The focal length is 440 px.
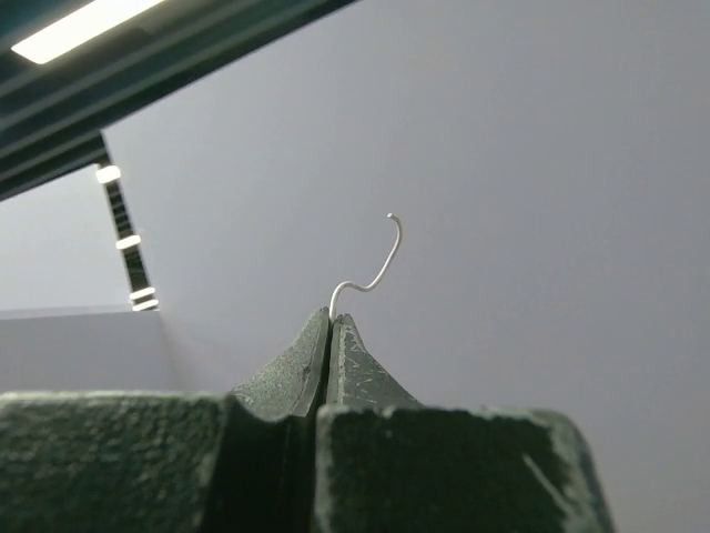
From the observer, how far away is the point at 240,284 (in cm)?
68.8

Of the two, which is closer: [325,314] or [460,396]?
[325,314]

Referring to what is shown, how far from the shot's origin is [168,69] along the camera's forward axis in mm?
2170

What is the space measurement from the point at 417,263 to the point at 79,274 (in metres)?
0.654

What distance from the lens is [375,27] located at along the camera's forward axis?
0.586m

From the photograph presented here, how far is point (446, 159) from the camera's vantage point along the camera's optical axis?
0.571m

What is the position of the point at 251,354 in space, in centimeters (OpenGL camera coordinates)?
(-16.3, -13.6, -69.3)

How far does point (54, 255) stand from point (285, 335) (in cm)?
52.8

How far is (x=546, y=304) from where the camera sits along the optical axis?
1.802 feet

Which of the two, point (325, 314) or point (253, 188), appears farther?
point (253, 188)

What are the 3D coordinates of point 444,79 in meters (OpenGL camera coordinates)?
(0.118, 0.247, -0.564)

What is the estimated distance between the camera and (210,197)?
0.692 meters

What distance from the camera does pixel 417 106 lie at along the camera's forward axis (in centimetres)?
57.7

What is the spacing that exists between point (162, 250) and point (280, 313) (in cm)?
24.1

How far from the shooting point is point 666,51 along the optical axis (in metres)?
0.485

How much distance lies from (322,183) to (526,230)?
286 millimetres

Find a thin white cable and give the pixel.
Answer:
[382, 271]

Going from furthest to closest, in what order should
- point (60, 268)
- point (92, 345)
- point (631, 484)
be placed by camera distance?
point (60, 268)
point (92, 345)
point (631, 484)
